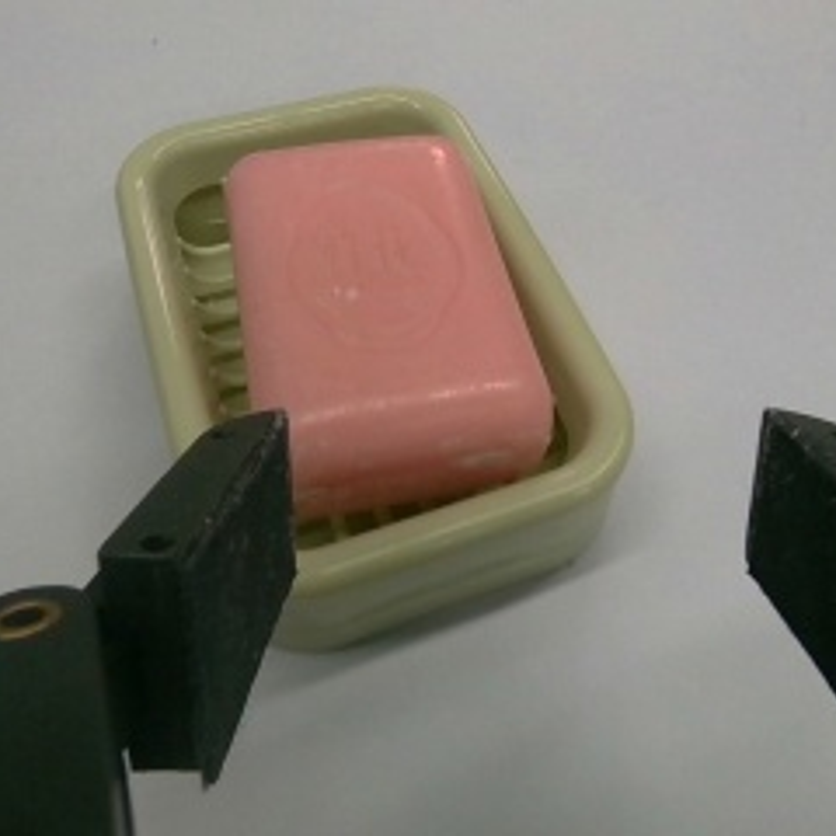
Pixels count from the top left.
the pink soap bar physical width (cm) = 5.1
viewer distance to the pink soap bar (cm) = 13.4
